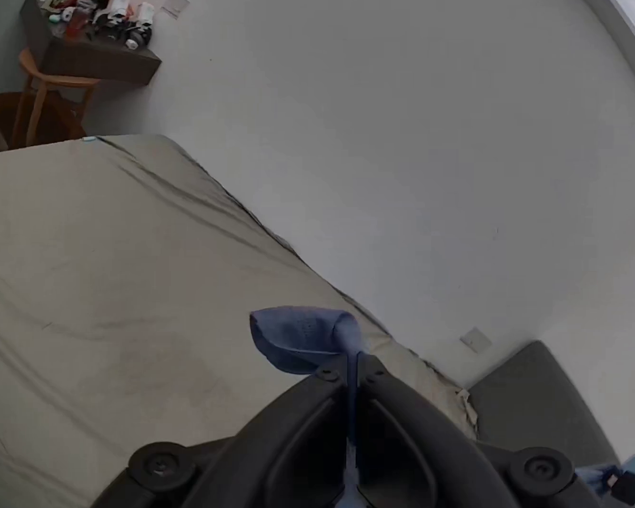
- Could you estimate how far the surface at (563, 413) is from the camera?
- It's about 63.3cm away.
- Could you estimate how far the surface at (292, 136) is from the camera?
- It's about 94.1cm away.
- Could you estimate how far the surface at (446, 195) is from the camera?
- It's about 90.6cm away.
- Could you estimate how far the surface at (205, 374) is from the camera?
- It's about 49.8cm away.
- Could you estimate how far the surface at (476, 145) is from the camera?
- It's about 81.4cm away.
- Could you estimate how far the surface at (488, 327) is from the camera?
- It's about 107.1cm away.
